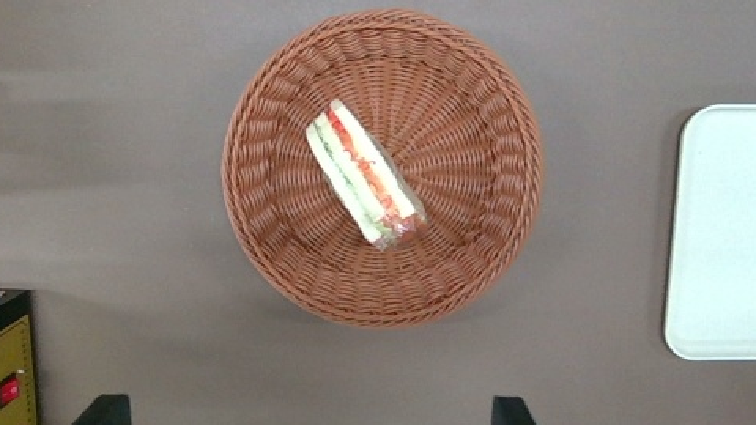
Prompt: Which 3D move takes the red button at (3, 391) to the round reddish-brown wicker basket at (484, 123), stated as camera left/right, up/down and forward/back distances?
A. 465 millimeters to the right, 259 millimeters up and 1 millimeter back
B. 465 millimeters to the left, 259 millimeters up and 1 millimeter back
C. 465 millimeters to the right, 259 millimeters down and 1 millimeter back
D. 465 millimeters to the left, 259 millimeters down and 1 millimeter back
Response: A

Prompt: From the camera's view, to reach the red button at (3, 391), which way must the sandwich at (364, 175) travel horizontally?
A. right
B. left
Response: B

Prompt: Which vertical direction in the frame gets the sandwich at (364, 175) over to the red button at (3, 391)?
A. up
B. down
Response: B

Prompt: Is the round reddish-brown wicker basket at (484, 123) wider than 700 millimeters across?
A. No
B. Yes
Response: A

